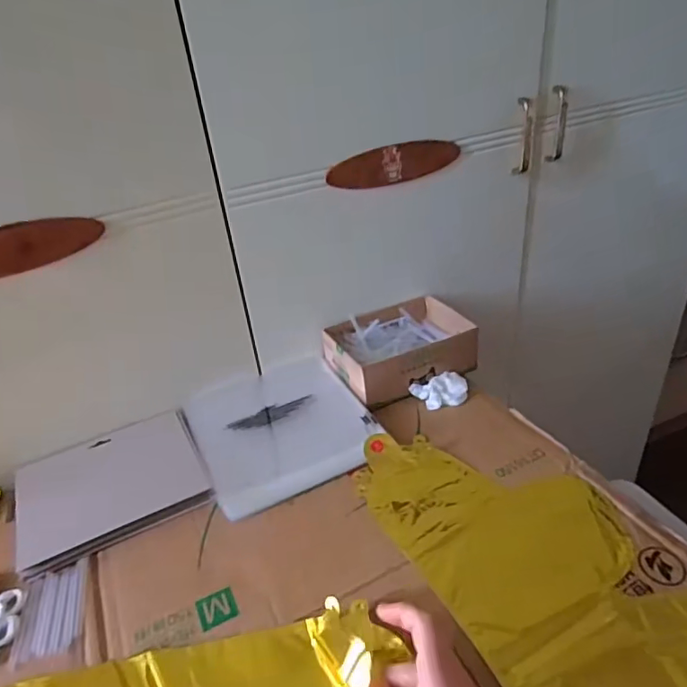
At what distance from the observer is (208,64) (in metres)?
0.672

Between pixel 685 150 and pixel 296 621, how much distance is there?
1.243 meters

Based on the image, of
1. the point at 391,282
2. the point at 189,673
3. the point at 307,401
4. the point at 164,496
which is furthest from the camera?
the point at 391,282

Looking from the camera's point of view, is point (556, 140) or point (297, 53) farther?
point (556, 140)

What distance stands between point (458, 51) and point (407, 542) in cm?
63.9

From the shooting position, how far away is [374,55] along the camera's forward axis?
0.719 m

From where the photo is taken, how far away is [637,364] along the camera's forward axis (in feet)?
4.445

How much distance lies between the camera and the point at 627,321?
4.470 ft

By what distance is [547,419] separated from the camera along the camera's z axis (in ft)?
5.310

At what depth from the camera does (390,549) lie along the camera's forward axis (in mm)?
518

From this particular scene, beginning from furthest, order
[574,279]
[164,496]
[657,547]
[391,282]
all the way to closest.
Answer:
[574,279] > [391,282] > [164,496] > [657,547]

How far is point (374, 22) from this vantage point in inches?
27.51

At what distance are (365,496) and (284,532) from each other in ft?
0.308

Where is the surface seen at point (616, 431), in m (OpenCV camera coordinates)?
(0.755, 0.244, 1.463)

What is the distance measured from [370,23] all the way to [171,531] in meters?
0.674

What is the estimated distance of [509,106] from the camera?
753mm

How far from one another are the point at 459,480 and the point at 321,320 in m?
0.335

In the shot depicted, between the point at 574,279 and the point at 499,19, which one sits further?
the point at 574,279

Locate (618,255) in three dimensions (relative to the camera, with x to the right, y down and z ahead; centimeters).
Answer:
(71.5, -22.9, 137.4)

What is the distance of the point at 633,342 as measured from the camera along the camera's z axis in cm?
135.4

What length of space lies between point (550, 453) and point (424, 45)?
56.0 cm

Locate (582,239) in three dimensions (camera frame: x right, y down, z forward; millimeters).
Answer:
(673, -293, 1487)

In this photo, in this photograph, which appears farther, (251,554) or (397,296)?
(397,296)
